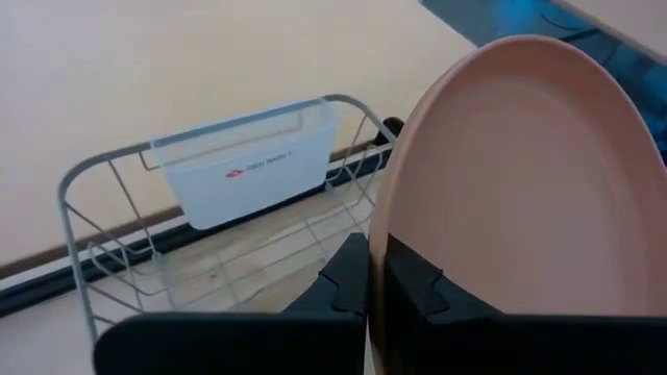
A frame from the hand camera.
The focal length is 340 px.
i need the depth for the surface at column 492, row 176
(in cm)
Approximately 14.7 cm
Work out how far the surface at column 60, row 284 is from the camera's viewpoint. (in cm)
Approximately 36.0 cm
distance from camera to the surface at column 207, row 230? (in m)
Approximately 0.426 m
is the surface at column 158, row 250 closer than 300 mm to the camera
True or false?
False
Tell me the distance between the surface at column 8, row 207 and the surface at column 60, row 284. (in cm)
Approximately 15.2 cm
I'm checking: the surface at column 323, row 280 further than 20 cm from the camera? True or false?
False
